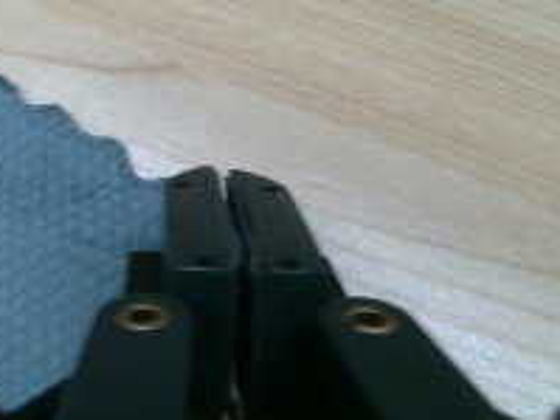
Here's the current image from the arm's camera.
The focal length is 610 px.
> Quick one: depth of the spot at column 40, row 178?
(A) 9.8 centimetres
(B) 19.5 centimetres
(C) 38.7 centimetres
(A)
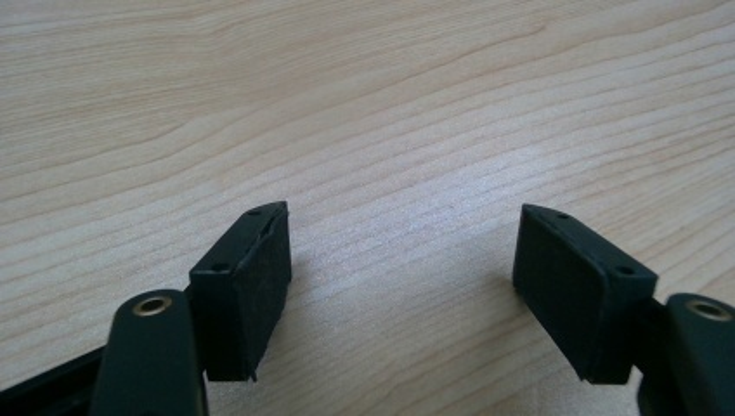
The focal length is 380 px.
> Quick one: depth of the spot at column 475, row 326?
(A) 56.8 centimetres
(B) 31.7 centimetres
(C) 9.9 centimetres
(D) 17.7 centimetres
(C)
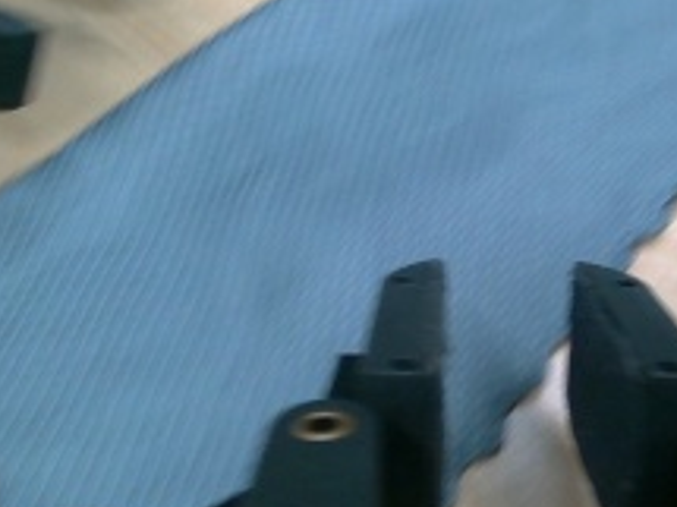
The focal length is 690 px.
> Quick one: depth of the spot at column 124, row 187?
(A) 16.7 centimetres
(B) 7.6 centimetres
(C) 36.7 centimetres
(A)
